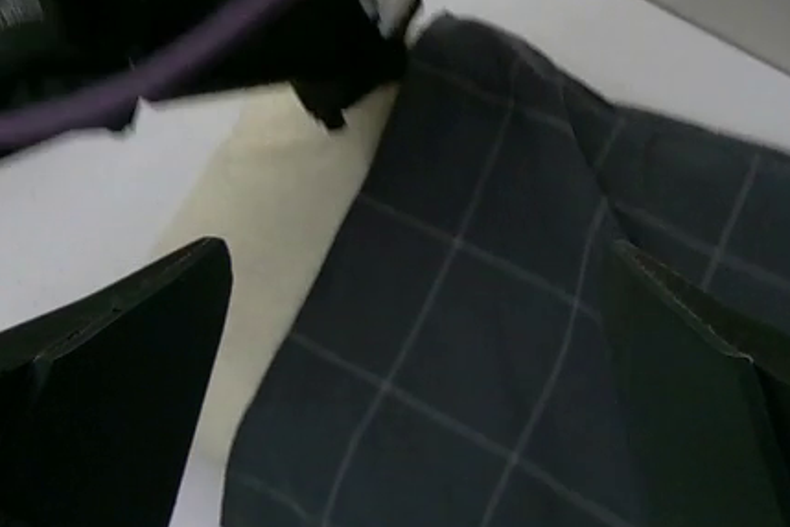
For the fingers to line up with the pillowcase at pixel x=516, y=334, the hand should shift 5.5 cm right.
Along the gripper's pointing direction, the pillowcase at pixel x=516, y=334 lies ahead of the fingertips by 12.6 cm.
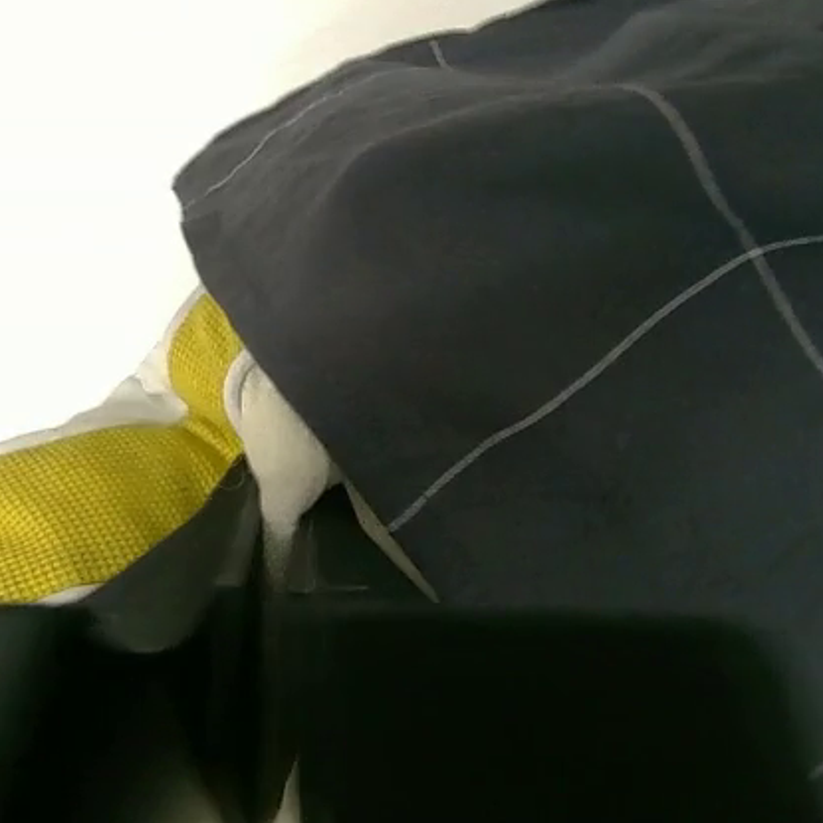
For the fingers to line up with the pillowcase at pixel x=613, y=300, the hand should shift 6.9 cm right.
Along the gripper's pointing direction, the pillowcase at pixel x=613, y=300 lies ahead of the fingertips by 3.3 cm.
